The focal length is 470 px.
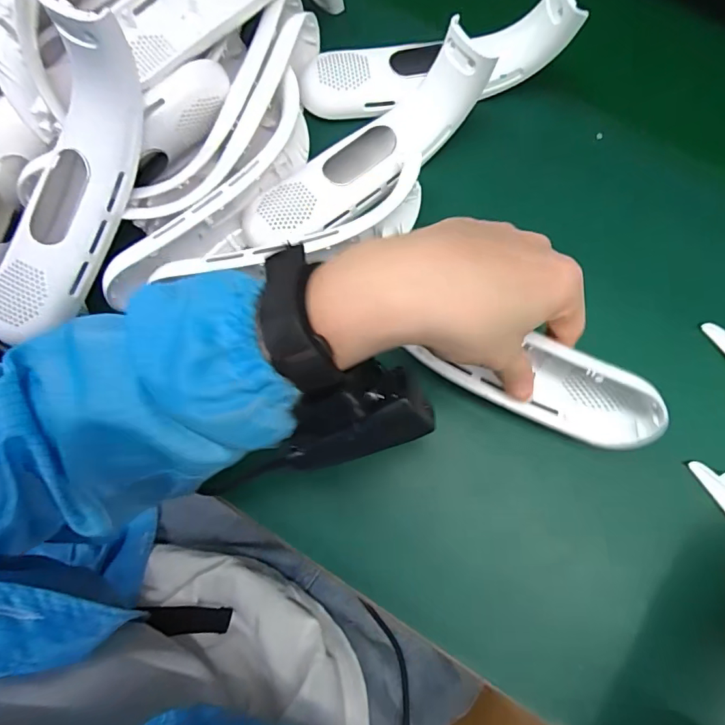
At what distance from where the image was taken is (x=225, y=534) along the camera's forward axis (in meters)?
0.467

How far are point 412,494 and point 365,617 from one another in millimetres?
200

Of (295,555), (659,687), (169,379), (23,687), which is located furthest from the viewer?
(295,555)

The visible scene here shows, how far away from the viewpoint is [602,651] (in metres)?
0.269

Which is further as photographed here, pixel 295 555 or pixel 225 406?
pixel 295 555

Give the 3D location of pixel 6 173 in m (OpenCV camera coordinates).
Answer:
(-0.239, -0.127, 0.337)

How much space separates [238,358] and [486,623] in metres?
0.219

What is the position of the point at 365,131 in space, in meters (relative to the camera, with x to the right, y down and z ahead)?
(0.004, -0.168, 0.345)

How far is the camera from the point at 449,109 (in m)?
0.330

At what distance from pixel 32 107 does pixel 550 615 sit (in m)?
0.459

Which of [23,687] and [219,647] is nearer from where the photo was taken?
[23,687]

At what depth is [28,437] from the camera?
22.9 cm

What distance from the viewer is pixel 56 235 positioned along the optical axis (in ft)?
1.000

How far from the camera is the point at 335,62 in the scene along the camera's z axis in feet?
1.178

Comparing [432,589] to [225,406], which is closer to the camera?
[225,406]

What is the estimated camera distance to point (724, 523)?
0.899 ft

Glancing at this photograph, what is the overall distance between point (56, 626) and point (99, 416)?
0.100 meters

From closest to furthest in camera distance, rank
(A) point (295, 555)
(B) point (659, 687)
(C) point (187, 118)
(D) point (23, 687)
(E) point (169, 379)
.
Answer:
(E) point (169, 379) → (D) point (23, 687) → (B) point (659, 687) → (C) point (187, 118) → (A) point (295, 555)

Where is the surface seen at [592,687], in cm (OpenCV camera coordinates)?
(13.6, 19.1, 26.1)

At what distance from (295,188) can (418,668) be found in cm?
41.3

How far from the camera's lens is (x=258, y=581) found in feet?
1.279

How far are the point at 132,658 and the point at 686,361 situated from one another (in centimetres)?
39.9

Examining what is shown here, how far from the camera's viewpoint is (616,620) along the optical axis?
0.275 m
